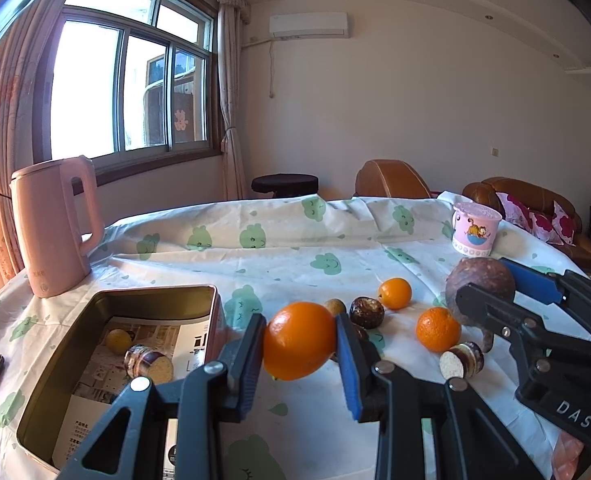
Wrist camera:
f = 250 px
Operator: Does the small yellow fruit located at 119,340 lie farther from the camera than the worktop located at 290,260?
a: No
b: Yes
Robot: a: No
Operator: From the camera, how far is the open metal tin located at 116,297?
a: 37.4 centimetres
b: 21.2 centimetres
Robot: b: 21.2 centimetres
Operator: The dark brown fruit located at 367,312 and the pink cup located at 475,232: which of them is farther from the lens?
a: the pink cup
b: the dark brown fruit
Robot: a: the pink cup
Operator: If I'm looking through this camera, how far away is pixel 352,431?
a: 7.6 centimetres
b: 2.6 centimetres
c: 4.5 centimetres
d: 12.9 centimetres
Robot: d: 12.9 centimetres
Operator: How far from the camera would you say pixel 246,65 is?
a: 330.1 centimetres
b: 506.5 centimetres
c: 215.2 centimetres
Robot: c: 215.2 centimetres
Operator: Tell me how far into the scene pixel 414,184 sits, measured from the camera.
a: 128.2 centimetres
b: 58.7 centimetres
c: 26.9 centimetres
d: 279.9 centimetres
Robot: a: 128.2 centimetres
